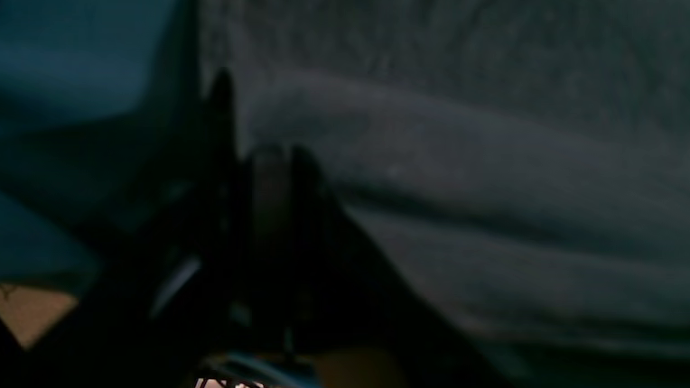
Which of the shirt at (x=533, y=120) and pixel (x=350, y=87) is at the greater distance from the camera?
shirt at (x=533, y=120)
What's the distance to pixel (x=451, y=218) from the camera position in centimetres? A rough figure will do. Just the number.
17
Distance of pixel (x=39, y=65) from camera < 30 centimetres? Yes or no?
yes
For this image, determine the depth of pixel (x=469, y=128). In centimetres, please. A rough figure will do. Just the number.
18
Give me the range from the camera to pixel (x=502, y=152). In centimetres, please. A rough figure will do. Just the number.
18
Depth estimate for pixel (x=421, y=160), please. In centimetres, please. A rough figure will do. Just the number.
17
